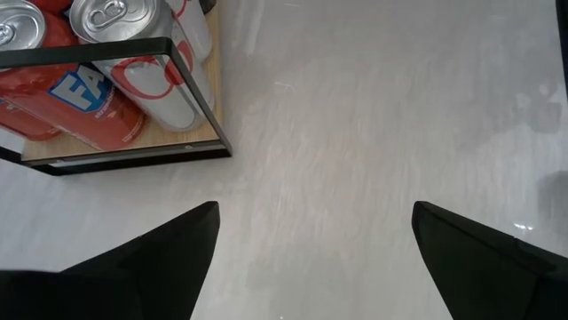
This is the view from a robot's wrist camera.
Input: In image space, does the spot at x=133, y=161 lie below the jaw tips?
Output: No.
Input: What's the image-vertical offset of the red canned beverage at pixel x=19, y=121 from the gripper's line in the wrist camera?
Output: Up by 0.7 cm.
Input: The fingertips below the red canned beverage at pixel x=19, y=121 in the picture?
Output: Yes.
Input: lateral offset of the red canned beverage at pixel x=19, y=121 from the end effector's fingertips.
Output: Left by 23.5 cm.
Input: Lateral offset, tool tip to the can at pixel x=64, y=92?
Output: Left by 15.8 cm.
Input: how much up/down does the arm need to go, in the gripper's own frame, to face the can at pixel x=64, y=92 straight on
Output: Up by 3.5 cm.
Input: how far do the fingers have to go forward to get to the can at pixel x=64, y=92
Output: 9.6 cm.
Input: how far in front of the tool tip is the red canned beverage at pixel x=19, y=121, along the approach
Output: 13.8 cm.
